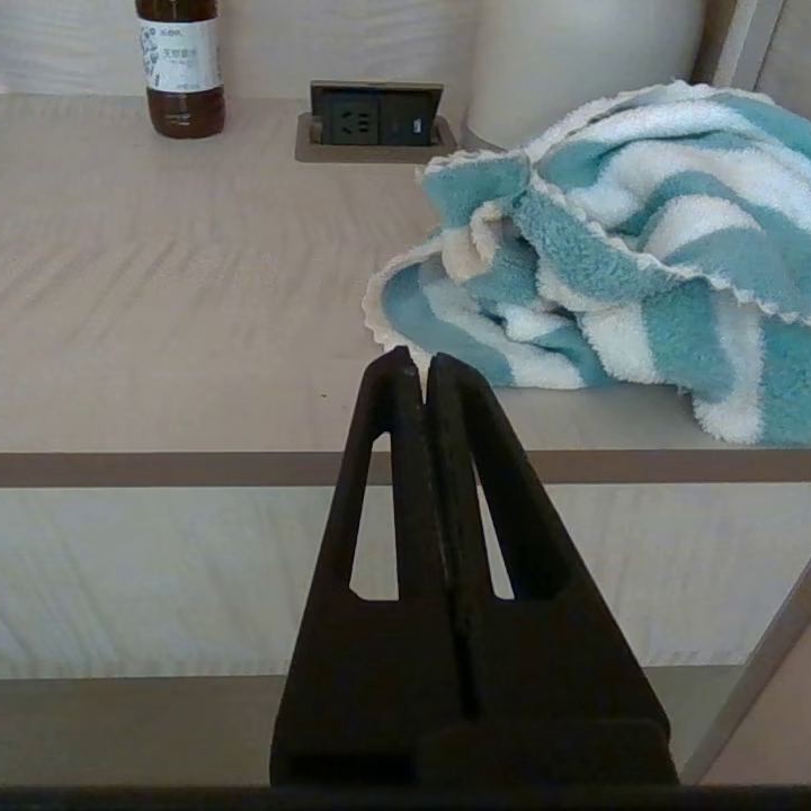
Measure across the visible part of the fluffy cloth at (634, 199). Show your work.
Physical size ≈ 14.8 cm
Opposite edges: (590, 385), (662, 86)
Size in pixels = √((662 − 590)² + (385 − 86)²) = 308 px
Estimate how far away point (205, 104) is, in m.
0.61
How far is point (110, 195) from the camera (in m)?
0.53
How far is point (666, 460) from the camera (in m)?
0.32
